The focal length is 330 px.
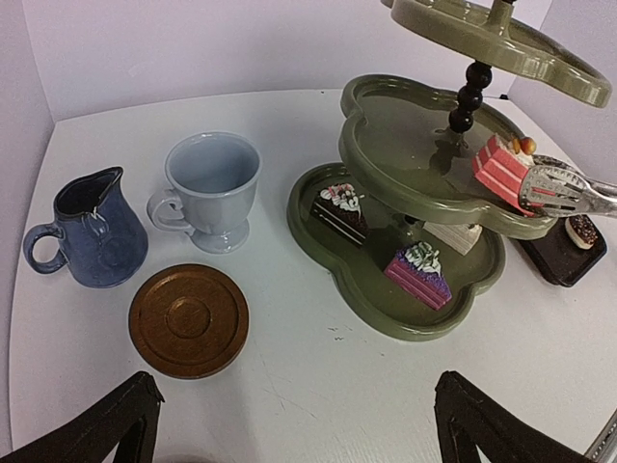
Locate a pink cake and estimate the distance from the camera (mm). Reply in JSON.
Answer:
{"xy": [499, 169], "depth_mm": 203}

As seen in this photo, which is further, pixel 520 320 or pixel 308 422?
pixel 520 320

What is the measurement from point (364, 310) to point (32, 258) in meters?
0.309

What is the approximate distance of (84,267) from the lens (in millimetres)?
261

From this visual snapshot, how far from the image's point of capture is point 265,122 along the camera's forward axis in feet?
1.603

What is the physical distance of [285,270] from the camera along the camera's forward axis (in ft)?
1.077

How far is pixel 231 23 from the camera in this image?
0.453m

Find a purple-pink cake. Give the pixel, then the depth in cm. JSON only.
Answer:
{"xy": [419, 270], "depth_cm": 30.2}

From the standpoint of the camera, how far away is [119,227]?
272mm

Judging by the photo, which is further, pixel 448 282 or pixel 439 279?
pixel 448 282

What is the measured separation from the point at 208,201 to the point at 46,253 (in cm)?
21.7

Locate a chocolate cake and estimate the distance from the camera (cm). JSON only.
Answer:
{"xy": [339, 207], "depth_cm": 34.1}

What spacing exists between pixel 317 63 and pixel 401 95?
0.283 meters

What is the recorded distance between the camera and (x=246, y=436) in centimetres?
22.2

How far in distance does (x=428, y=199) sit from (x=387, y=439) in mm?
201

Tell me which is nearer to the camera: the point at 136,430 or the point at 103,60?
the point at 136,430

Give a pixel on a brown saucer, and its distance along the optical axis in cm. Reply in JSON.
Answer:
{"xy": [188, 319], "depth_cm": 27.3}

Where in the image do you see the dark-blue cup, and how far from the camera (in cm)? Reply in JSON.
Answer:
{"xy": [92, 236], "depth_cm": 24.7}

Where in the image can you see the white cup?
(212, 188)

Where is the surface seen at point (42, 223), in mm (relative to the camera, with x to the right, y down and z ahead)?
(-310, -3, 314)

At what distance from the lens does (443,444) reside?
0.268 feet

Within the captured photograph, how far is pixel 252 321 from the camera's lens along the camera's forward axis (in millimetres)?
288

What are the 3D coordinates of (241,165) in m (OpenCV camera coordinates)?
(-0.056, -0.058, 0.312)
